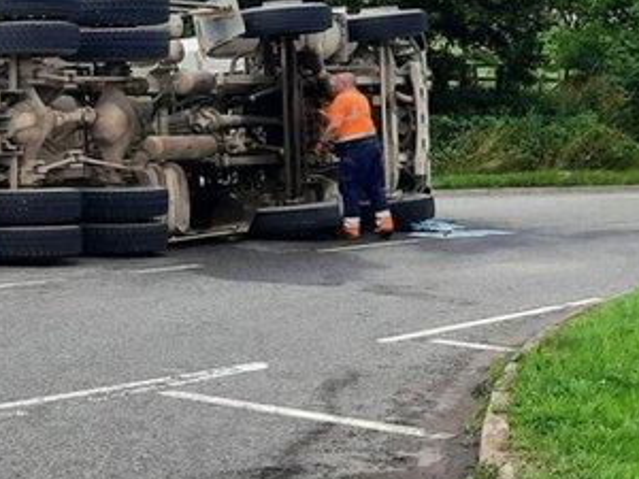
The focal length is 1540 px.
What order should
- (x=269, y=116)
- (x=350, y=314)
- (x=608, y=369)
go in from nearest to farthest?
(x=608, y=369) → (x=350, y=314) → (x=269, y=116)

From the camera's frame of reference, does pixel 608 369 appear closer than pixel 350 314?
Yes

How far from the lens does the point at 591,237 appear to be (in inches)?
596

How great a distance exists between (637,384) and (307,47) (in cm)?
787

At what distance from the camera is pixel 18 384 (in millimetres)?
7123

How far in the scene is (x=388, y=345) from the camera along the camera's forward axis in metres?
8.73

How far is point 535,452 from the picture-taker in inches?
226

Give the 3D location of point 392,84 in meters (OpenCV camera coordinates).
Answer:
(0.68, -1.47, 14.86)

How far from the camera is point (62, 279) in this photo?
434 inches

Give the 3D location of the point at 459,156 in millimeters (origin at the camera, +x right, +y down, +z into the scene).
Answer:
(2402, -1474, 27835)

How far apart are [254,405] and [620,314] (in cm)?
271

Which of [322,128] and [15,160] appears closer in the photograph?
[15,160]

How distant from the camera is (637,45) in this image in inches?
1171

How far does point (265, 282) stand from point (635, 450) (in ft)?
18.7

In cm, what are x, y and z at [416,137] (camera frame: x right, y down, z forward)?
(92, -99, 1521)

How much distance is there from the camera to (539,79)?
31.4m

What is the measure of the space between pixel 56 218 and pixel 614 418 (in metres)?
6.57

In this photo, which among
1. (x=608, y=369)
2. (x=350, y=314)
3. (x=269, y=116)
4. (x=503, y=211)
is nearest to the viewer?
(x=608, y=369)

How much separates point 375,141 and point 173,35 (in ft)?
6.69

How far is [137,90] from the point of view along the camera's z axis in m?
12.8

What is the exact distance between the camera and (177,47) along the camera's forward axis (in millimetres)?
13557

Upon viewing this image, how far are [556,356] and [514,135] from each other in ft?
69.1
